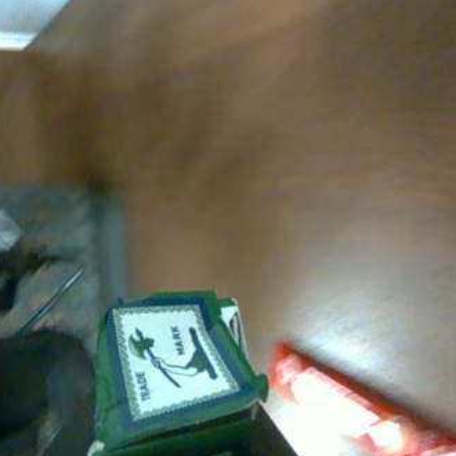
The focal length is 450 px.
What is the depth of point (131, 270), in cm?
57.0
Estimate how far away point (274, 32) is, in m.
0.287
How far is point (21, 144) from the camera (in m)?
0.879
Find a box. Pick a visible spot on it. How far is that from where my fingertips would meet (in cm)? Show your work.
Where the fingertips would meet: pixel (167, 409), depth ~ 9.5 cm
Box: pixel (180, 388), depth ~ 7.1 cm
Ahead = object depth - fingertip depth = 7.1 - 9.5 = -2.4 cm
Right of the fingertips ~ 0.2 cm
Down from the fingertips ~ -1.2 cm
Total distance = sqrt(ahead**2 + right**2 + down**2) = sqrt((-2.4)**2 + 0.2**2 + (-1.2)**2) = 2.7 cm
